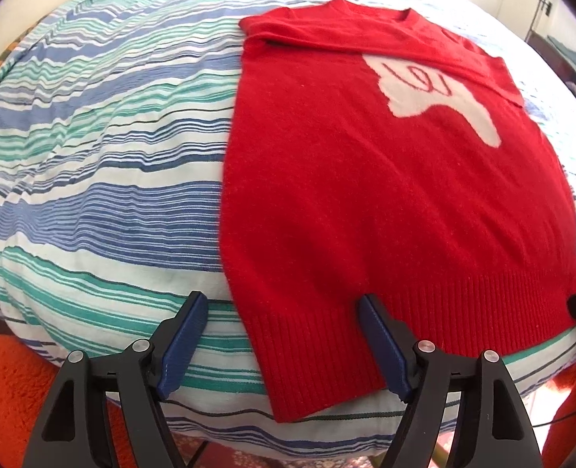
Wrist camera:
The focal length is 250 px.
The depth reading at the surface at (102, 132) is 18 centimeters.
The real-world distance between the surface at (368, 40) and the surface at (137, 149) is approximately 28 centimeters.
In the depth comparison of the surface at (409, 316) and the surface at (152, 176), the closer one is the surface at (409, 316).
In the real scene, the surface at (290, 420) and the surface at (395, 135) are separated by 20 centimeters, point to point.
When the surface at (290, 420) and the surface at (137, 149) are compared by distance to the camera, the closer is the surface at (290, 420).
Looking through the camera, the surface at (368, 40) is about 22 centimeters away.
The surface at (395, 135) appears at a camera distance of 16 centimeters.
